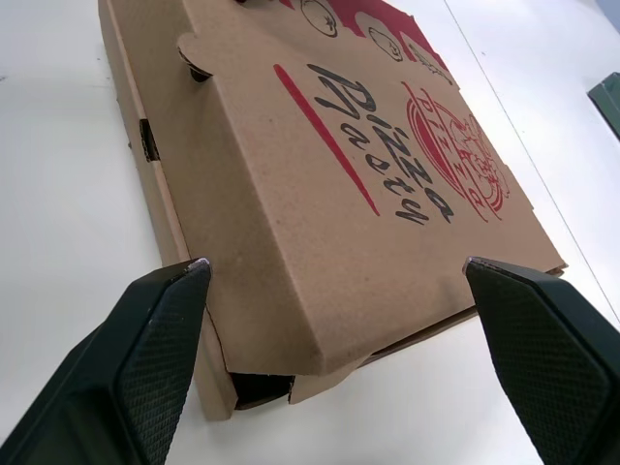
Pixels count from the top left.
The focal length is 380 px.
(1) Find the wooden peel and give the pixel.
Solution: not in this picture
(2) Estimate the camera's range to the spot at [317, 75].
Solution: 13.4 cm
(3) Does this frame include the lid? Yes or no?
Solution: yes
